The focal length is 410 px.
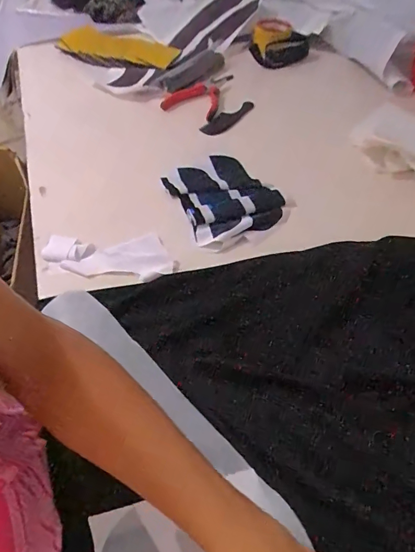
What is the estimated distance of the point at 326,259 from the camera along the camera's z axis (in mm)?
521

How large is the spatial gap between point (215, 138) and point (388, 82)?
440 millimetres

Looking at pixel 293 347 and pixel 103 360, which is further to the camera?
pixel 293 347

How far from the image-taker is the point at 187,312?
49.6 cm

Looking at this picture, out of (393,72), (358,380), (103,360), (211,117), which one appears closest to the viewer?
(103,360)

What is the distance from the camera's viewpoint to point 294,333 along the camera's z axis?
476mm

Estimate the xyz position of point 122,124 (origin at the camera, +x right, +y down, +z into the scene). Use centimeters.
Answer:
(-19.1, -34.2, 91.4)

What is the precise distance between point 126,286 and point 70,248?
0.10 meters

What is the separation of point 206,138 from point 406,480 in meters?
0.69

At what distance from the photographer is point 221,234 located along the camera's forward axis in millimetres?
558

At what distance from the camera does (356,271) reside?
49.7cm

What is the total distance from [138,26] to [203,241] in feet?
3.23

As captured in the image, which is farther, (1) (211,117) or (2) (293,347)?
(1) (211,117)

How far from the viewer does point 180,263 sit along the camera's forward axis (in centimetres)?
52.8

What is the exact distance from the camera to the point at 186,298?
499 millimetres

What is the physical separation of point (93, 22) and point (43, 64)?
1.470 ft

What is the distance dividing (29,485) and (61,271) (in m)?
0.29

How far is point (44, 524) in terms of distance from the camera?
30.3 cm

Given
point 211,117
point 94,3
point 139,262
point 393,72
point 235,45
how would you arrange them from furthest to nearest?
point 94,3
point 235,45
point 393,72
point 211,117
point 139,262

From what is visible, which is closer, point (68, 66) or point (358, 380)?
point (358, 380)

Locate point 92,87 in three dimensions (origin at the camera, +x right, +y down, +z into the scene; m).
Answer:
(-0.258, -0.423, 0.907)

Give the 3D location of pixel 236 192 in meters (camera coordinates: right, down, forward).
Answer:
(0.046, -0.131, 0.637)

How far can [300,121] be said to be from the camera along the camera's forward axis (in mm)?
869
